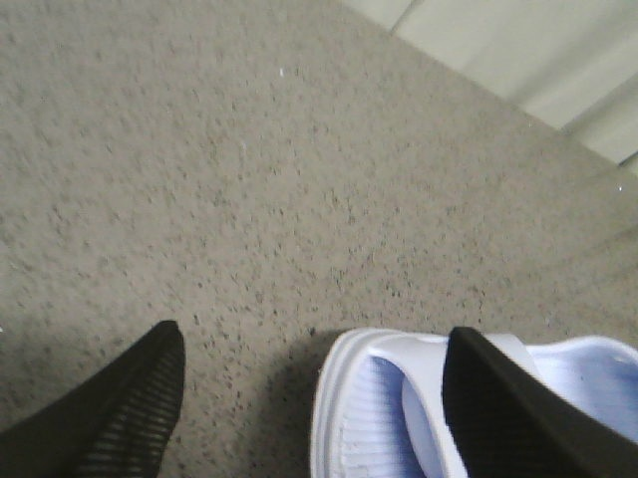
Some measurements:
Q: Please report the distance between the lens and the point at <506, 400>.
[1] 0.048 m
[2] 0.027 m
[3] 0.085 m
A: [3]
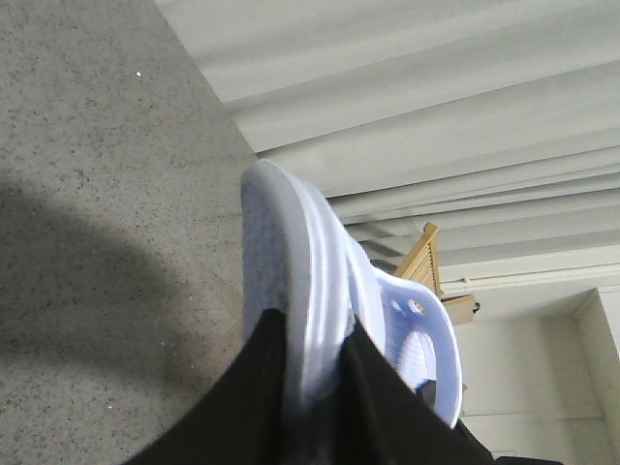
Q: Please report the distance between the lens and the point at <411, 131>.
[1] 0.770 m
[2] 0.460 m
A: [1]
